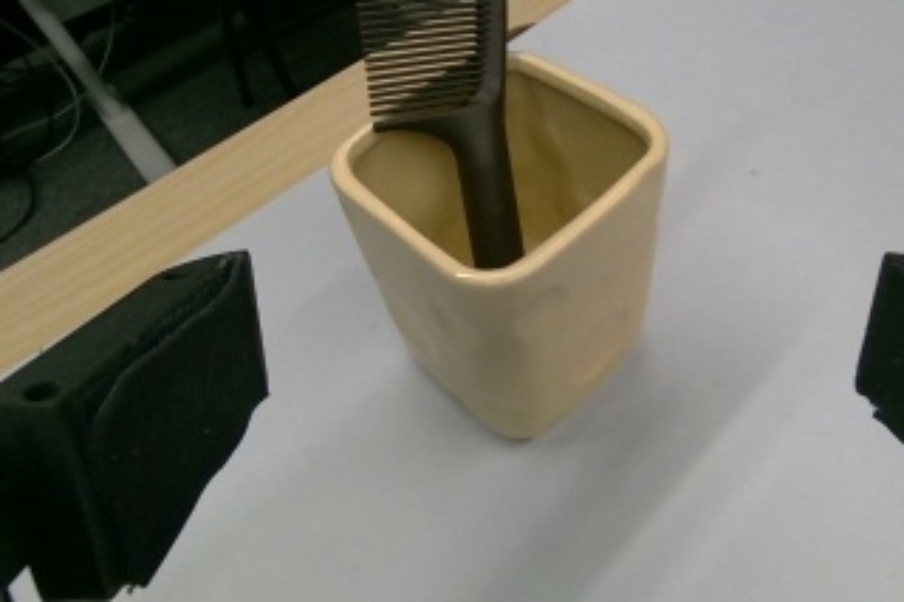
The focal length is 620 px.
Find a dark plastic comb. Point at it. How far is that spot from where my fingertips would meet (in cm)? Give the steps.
Where the fingertips would meet: pixel (572, 282), depth ≈ 11.2 cm
Dark plastic comb: pixel (447, 66), depth ≈ 19.1 cm
Forward = object depth - fingertip depth = 19.1 - 11.2 = 7.9 cm
Right of the fingertips ≈ -3.2 cm
Down from the fingertips ≈ -6.6 cm
Total distance = √(forward² + right² + down²) = √(7.9² + (-3.2)² + (-6.6)²) = 10.8 cm
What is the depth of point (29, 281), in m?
0.343
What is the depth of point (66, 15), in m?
1.300
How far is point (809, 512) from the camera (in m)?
0.214
